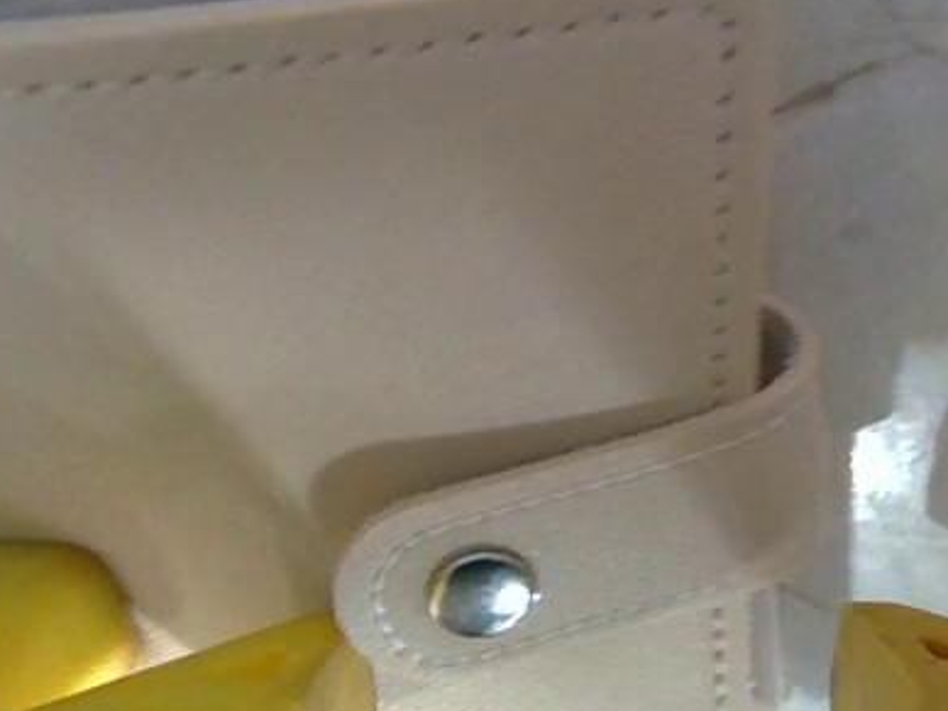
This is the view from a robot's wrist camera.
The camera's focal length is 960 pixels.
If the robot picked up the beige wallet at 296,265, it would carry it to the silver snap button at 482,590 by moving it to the right in the frame.
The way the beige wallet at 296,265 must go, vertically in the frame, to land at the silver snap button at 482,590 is down.
